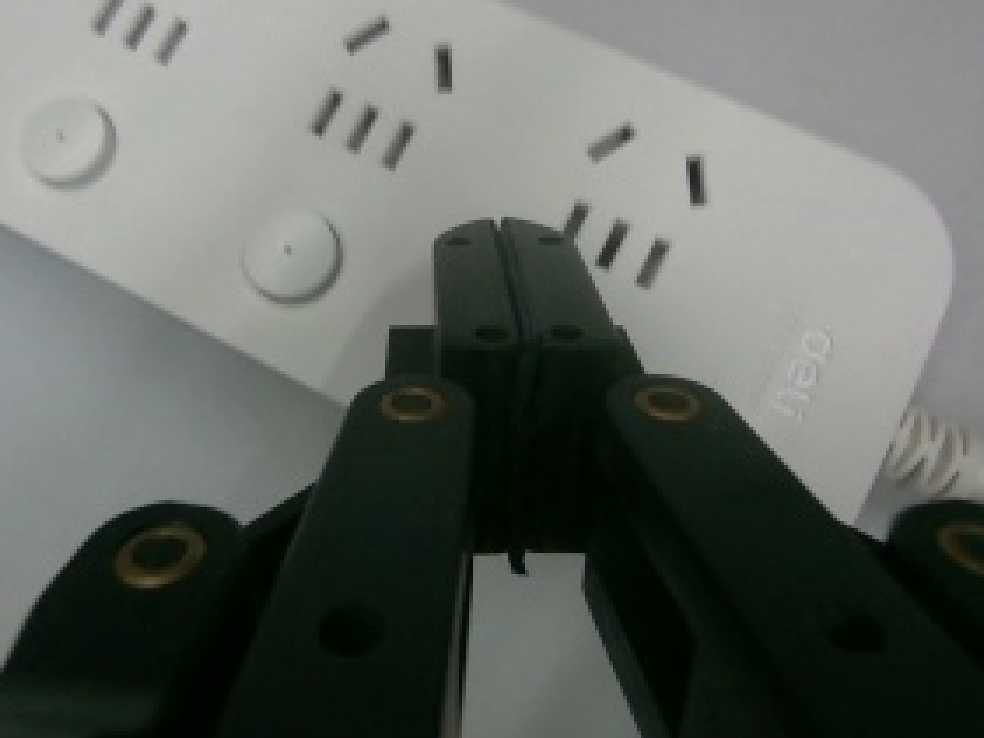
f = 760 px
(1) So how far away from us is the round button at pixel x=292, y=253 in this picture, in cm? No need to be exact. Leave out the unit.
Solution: 11
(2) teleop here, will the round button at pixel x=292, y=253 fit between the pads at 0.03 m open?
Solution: yes
